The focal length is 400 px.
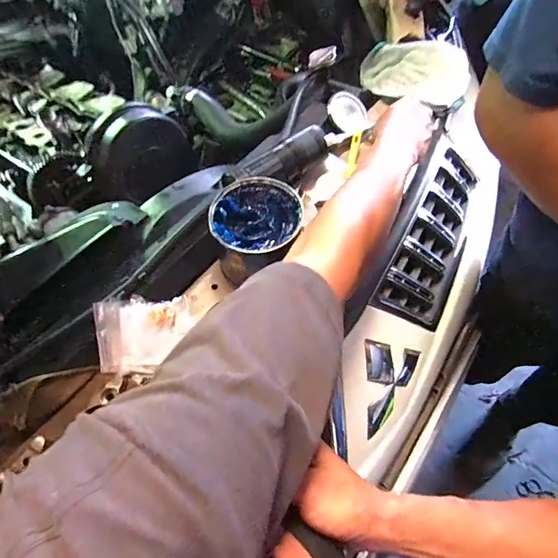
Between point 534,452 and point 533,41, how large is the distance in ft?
4.427

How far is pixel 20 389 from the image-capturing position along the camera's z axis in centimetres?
41.6

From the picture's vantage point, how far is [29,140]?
76.5cm

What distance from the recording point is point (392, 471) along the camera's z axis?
58.4 cm

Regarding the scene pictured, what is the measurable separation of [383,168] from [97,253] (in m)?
0.348

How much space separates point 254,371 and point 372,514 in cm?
17.1

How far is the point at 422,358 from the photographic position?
61.5 cm

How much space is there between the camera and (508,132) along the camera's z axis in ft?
1.256

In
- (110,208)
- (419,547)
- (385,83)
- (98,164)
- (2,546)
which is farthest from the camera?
(385,83)

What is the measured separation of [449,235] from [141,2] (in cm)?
87.0

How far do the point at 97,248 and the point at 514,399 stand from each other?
988 mm

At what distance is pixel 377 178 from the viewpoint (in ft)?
1.457

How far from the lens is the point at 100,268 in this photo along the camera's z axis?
1.595 feet

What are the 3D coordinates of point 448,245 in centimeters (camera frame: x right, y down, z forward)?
(28.5, -5.6, 65.8)

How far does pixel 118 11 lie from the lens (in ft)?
2.722

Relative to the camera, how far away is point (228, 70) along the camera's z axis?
100.4cm

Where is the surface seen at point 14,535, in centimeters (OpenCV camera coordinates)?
(-10.3, 10.0, 16.6)

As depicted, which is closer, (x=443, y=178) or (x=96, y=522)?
(x=96, y=522)

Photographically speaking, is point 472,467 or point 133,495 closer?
point 133,495

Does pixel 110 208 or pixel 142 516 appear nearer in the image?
pixel 142 516

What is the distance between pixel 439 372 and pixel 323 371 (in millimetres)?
469

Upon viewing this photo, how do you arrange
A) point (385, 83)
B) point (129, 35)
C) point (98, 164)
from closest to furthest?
point (98, 164)
point (385, 83)
point (129, 35)

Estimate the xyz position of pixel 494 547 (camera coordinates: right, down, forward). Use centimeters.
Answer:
(17.3, 21.5, 31.6)
